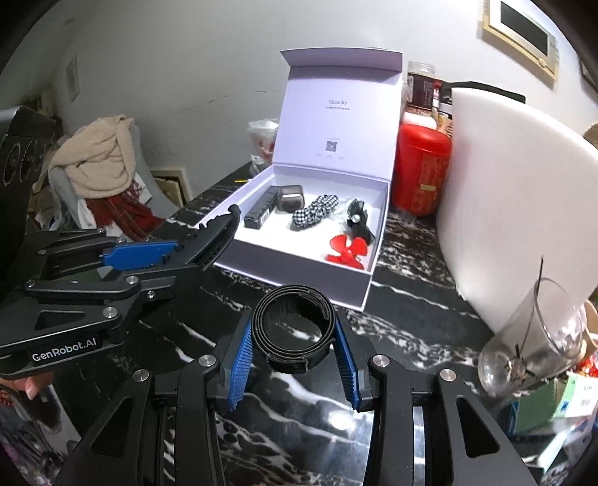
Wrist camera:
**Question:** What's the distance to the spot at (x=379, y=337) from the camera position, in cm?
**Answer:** 21.6 cm

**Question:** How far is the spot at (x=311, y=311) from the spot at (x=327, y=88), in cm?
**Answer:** 41.1 cm

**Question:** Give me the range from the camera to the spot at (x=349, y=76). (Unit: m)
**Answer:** 0.323 m

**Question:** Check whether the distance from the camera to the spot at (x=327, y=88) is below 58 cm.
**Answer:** yes

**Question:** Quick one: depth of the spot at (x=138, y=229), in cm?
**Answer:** 76.6 cm

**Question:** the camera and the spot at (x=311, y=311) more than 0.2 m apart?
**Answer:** no

